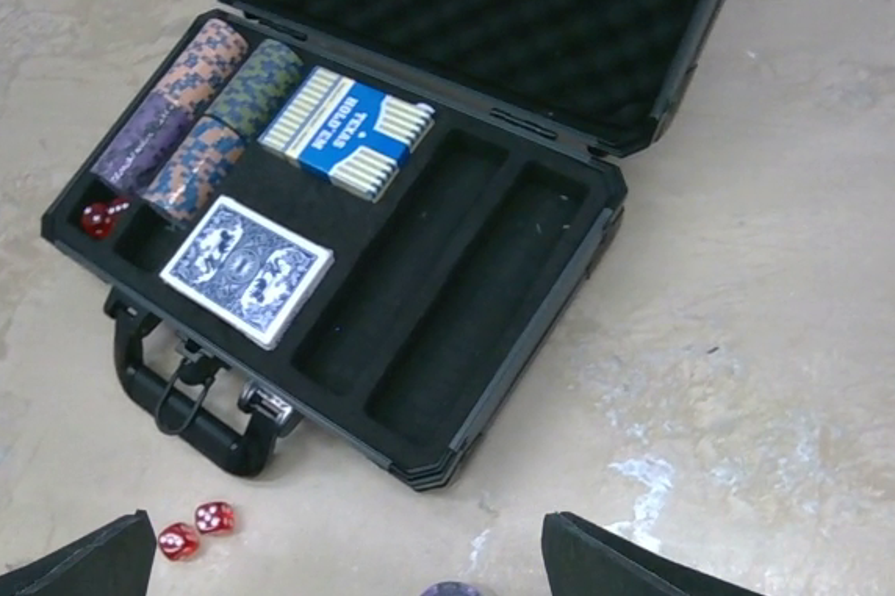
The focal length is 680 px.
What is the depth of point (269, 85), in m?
0.442
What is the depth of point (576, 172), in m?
0.381
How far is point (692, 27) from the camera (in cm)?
32.4
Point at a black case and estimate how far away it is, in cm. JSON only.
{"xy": [546, 58], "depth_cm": 38.6}
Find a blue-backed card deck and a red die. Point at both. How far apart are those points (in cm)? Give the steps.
Blue-backed card deck: at (246, 266), depth ≈ 40.7 cm
Red die: at (215, 513), depth ≈ 40.8 cm
Difference in the image plane ≈ 14.9 cm
Depth difference = 40.8 - 40.7 = 0.1 cm
Total distance = √(difference in the image plane² + depth difference²) = √(14.9² + 0.1²) = 14.9 cm
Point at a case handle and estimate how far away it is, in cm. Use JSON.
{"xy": [237, 451], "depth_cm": 40.5}
